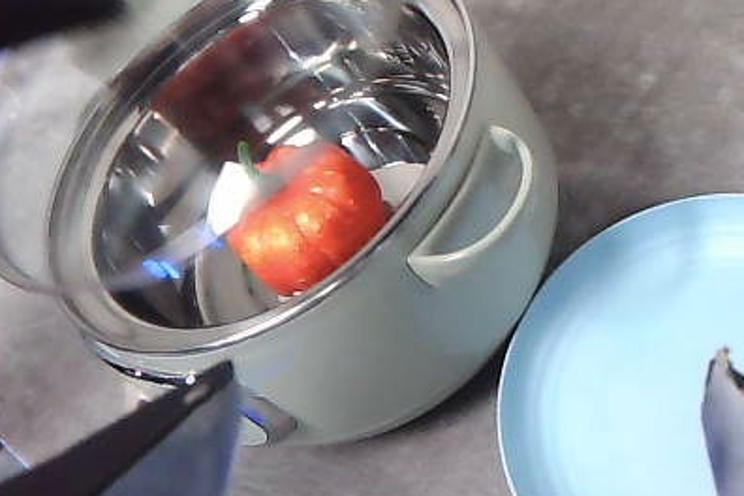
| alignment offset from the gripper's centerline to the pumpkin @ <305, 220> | 3.2 inches left, 3.0 inches down. |
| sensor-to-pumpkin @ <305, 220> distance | 16.2 inches. |
